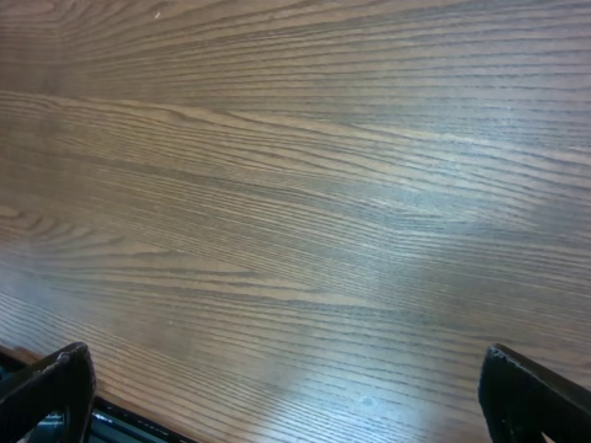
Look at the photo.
The image puts point <469, 87> at a depth of 35.1 cm.
The image puts point <317, 364> at a depth of 39.8 cm.
The image puts point <38, 310> at a depth of 52.8 cm.
